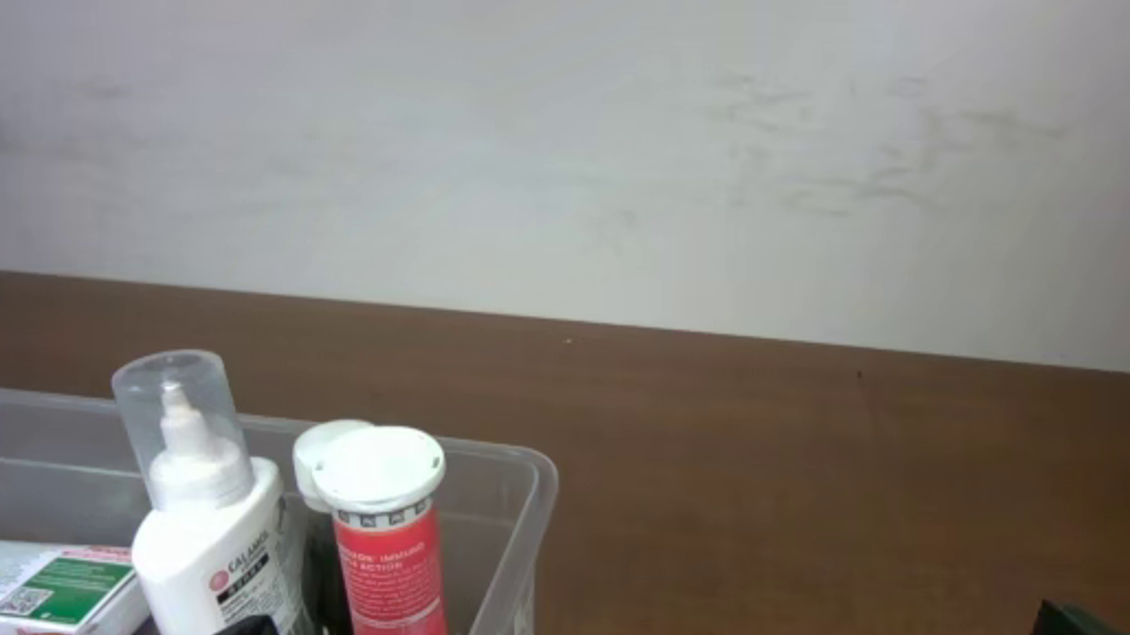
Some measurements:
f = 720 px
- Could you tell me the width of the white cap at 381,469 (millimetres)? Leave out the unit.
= 33
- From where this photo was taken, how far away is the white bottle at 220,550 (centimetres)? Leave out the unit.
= 22.8
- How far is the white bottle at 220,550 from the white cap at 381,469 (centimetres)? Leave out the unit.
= 8.2
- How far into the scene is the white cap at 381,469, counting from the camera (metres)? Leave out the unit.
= 0.190
